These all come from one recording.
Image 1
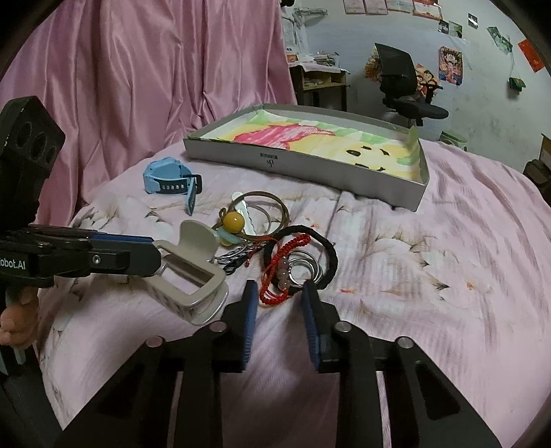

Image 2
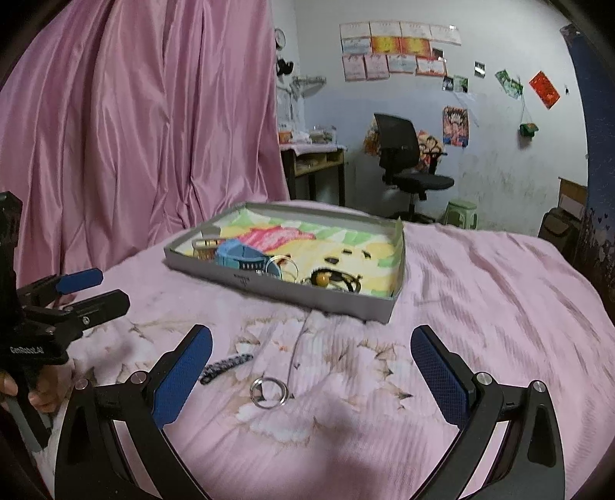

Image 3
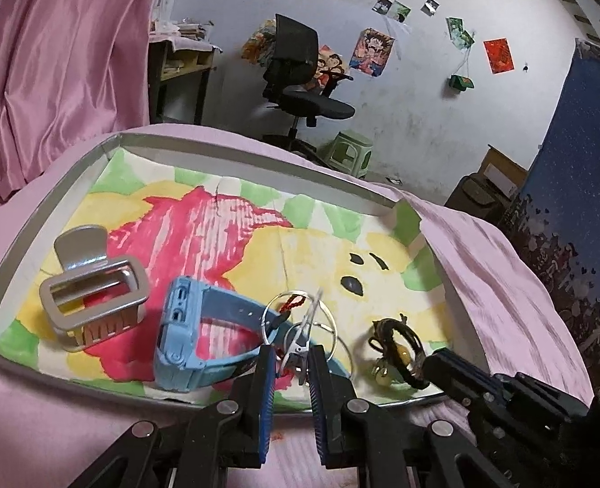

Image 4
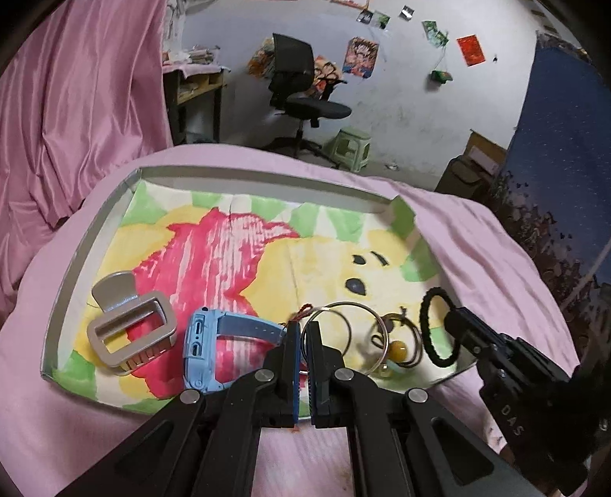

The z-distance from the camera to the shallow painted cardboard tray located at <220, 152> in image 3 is 10.9 inches.
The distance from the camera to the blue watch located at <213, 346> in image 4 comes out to 4.3 inches.
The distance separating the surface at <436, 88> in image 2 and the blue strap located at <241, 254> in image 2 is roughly 84.8 inches.
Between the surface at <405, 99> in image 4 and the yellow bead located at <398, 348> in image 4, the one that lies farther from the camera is the surface at <405, 99> in image 4.
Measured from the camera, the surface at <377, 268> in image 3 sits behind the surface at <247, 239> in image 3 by 1.7 inches.
